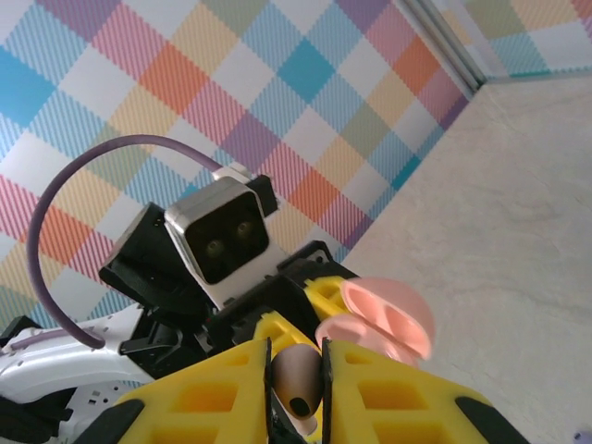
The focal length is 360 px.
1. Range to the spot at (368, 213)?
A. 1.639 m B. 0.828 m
B
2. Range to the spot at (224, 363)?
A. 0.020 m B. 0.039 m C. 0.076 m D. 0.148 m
C
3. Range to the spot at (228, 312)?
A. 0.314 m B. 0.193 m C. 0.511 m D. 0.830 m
B
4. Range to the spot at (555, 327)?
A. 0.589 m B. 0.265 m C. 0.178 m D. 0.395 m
D
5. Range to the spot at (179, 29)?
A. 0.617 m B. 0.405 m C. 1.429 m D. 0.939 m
A
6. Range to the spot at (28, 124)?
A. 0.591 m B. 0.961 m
A
